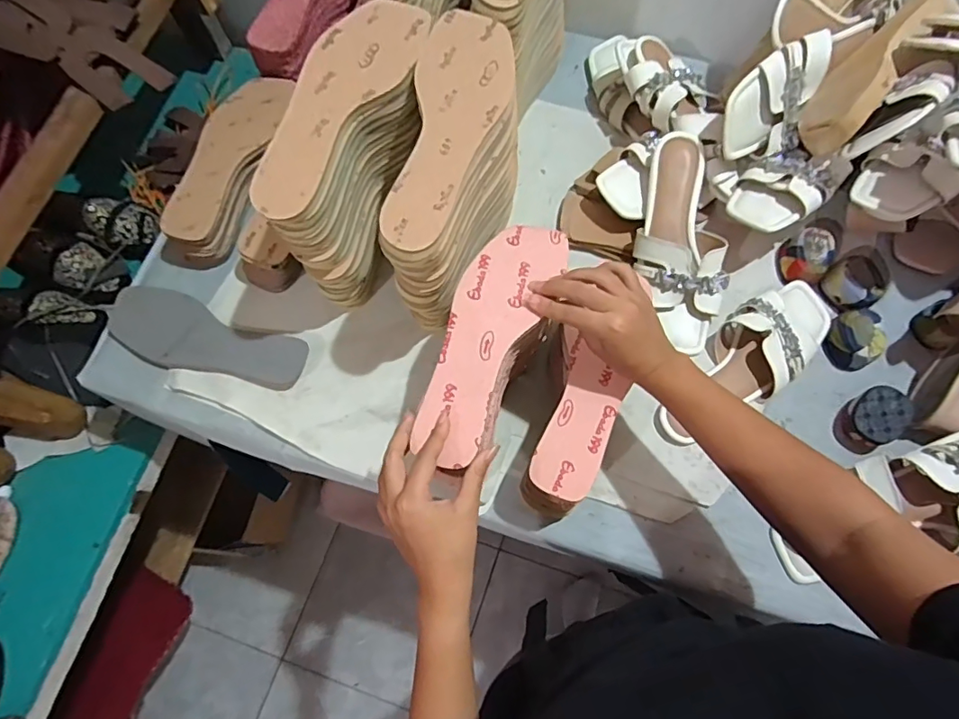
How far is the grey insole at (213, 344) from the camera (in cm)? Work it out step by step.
Edge pixels: (108, 309), (301, 374)
Actual size ≈ 23.7 cm
Size in the image = √((301 − 108)² + (374 − 309)²) = 204 px
Focal length ≈ 510 px
Depth = focal length × actual size ÷ size in the image = 510 × 23.7 ÷ 204 = 59.2 cm
